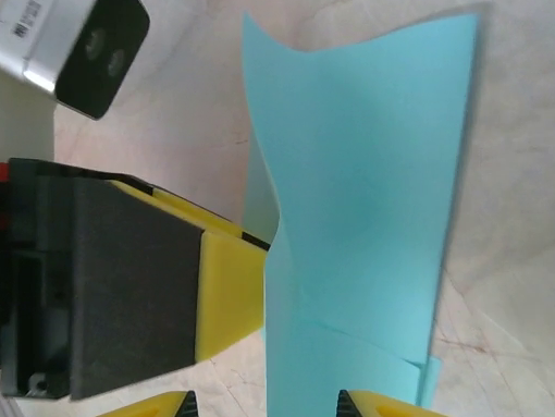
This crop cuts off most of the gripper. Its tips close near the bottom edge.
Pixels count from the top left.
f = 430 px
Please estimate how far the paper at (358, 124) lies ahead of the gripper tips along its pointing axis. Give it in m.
0.081 meters more.
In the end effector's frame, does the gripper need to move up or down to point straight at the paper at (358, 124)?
You'd move up.
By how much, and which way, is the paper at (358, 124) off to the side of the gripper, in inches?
Approximately 1.2 inches to the right.
